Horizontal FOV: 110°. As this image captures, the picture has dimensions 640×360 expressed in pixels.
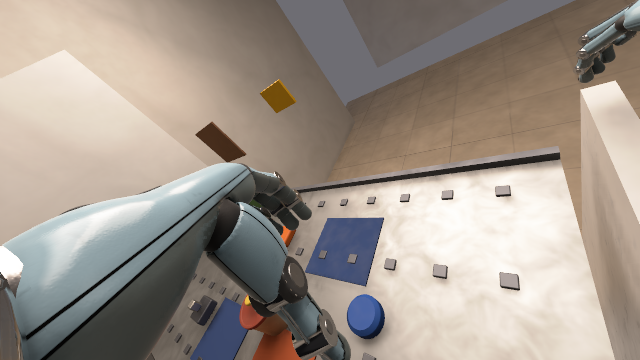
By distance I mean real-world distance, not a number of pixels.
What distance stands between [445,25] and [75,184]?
4.611 metres

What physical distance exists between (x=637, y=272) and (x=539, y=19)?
10.920ft

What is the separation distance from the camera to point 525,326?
1.050 feet

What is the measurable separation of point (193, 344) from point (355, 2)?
468.5cm

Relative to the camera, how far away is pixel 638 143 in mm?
311

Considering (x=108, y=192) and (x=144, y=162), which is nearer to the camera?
(x=108, y=192)

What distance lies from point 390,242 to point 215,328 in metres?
0.609

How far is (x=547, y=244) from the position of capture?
0.365 meters

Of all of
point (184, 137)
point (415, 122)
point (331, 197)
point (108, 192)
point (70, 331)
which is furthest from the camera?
point (415, 122)

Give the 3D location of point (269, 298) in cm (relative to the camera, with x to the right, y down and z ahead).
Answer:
(-2.4, 5.6, 10.7)

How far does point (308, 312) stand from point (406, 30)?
4.669 metres

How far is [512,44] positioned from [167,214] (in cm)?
338.9

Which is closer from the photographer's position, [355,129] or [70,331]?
[70,331]

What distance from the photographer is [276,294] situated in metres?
0.108

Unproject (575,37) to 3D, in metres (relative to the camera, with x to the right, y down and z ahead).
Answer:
(2.159, -1.204, 1.906)

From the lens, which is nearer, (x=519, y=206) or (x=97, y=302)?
(x=97, y=302)

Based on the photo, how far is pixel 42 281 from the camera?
42 mm

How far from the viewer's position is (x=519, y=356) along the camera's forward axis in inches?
12.02

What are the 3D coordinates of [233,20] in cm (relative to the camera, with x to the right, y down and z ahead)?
(-80.5, -148.3, 209.8)

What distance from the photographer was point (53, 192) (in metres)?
0.902

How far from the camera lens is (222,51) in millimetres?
1980

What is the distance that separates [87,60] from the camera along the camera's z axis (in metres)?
1.346

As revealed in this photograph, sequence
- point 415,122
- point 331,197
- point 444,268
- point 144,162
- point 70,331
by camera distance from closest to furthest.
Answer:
point 70,331
point 444,268
point 331,197
point 144,162
point 415,122
